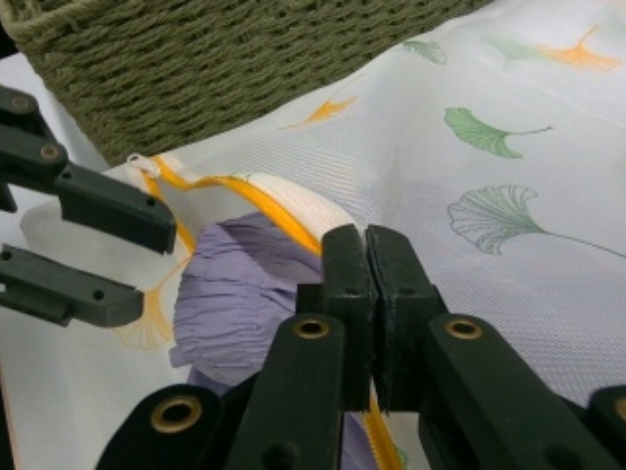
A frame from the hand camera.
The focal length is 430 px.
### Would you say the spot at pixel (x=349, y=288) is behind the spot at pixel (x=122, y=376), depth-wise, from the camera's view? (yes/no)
No.

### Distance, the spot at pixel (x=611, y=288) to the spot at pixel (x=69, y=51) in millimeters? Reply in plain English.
Just about 299 mm.

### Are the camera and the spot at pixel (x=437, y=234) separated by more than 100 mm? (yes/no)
Yes.

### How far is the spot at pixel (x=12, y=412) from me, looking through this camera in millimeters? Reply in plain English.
Somewhere near 220 mm.

